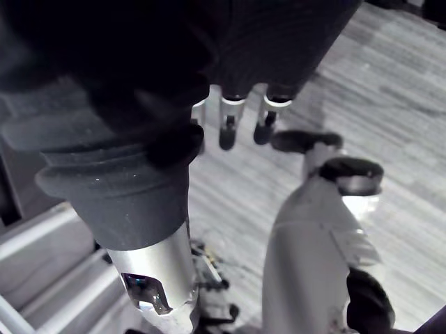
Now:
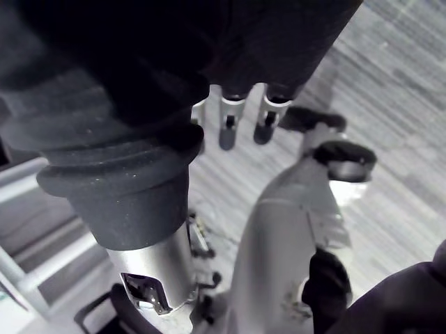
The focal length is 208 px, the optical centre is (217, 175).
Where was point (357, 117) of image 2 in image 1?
[352, 133]
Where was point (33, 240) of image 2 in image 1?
[40, 292]
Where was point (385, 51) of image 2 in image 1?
[368, 72]
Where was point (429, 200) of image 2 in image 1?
[439, 204]
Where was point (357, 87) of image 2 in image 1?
[347, 106]
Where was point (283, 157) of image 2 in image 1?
[287, 179]
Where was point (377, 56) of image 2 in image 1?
[361, 76]
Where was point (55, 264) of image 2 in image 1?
[65, 316]
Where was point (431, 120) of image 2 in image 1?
[424, 127]
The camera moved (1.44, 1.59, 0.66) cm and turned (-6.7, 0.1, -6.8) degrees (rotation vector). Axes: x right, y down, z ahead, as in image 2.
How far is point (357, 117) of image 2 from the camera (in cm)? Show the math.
Same point in image 1: (352, 133)
Lens distortion: small
With the camera's turn undone = (352, 133) rotated by (6.7, -0.1, 6.8) degrees = (361, 124)
Parallax in y = 124 - 117 = 7 px, too small to triangulate
Depth by eye ≈ 52.9 cm
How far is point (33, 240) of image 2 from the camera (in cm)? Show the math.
Same point in image 1: (40, 292)
Lens distortion: small
With the camera's turn undone = (40, 292) rotated by (6.7, -0.1, 6.8) degrees = (38, 242)
Parallax in x = 38 - 33 = 5 px, too small to triangulate
Depth by eye ≈ 106.0 cm
